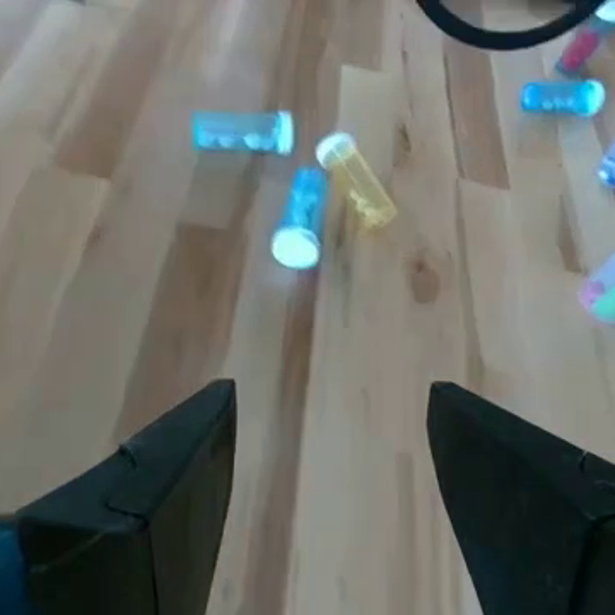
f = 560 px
From the wrist camera view, how far is the white cap near (294, 246) from the fingertips? Tell me briefly.
=> The fingertips are 21.1 centimeters from the white cap near (294, 246).
In a straight line, how far is the light blue bottle near (549, 96) from the fingertips? Tell me briefly.
=> About 43.9 centimeters straight-line.
